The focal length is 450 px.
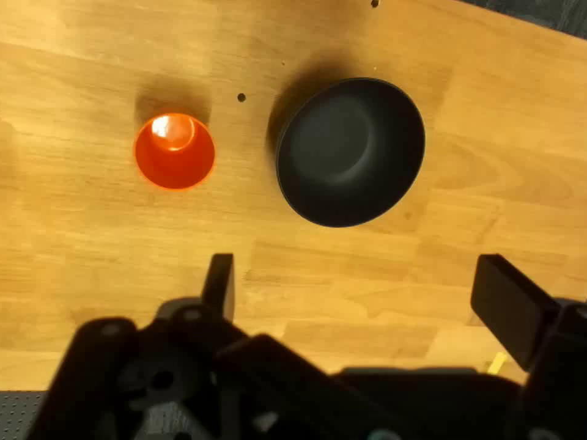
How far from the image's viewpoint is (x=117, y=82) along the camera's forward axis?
0.46 metres

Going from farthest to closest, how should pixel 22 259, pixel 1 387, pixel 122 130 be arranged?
pixel 1 387 > pixel 22 259 > pixel 122 130

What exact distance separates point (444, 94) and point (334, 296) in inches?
12.37

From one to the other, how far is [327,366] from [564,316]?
0.65 m

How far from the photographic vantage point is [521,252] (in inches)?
28.47

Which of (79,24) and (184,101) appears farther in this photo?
(184,101)

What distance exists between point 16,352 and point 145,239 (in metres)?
0.24

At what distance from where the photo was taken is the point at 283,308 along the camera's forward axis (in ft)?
2.14

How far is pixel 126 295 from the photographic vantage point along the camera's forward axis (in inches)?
22.69

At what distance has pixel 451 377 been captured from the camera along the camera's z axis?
97mm

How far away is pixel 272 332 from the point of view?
670 mm

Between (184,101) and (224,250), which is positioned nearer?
(184,101)

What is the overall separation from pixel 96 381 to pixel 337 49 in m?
0.48

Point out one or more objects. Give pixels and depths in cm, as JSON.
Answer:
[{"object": "cup", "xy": [174, 150], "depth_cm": 49.9}, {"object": "bowl", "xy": [351, 152], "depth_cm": 56.3}]

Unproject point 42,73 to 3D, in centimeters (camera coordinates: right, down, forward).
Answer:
(-24.8, -14.5, 43.3)

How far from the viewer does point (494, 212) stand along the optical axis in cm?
67.1

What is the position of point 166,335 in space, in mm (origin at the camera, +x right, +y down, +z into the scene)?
(-32, 29, 111)

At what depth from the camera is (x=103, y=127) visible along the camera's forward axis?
472mm
